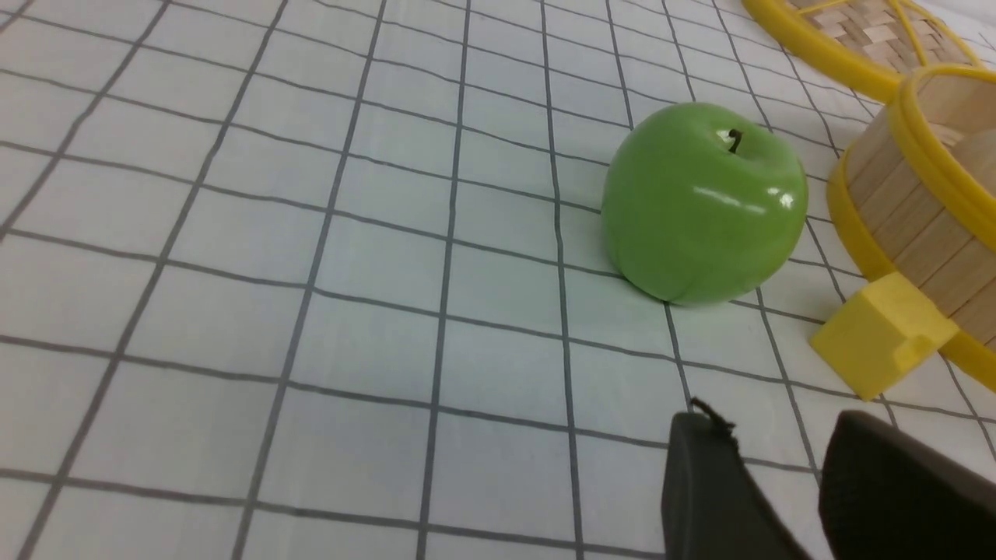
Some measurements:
Tell me how wide the apple is. Answer: My estimate is 3.0 in.
Between the basket at <911, 189> and the apple, which is further from where the shot was taken? Answer: The basket is deeper.
